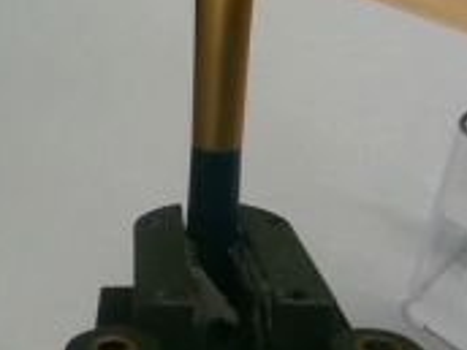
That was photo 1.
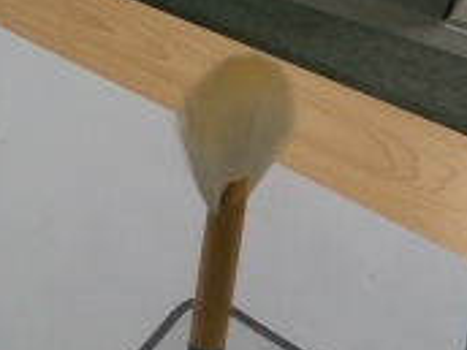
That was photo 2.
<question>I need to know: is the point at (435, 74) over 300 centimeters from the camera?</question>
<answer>No.</answer>
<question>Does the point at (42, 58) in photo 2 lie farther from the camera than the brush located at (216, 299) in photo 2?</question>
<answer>Yes.</answer>
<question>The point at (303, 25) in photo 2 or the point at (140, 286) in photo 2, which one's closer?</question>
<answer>It's the point at (140, 286) in photo 2.</answer>
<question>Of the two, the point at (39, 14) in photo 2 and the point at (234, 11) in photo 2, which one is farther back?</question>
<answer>The point at (234, 11) in photo 2 is the farther one.</answer>
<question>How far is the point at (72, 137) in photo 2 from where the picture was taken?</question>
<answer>29.9 centimeters.</answer>
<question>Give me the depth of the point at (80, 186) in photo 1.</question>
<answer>I'd say 31.7 centimeters.</answer>
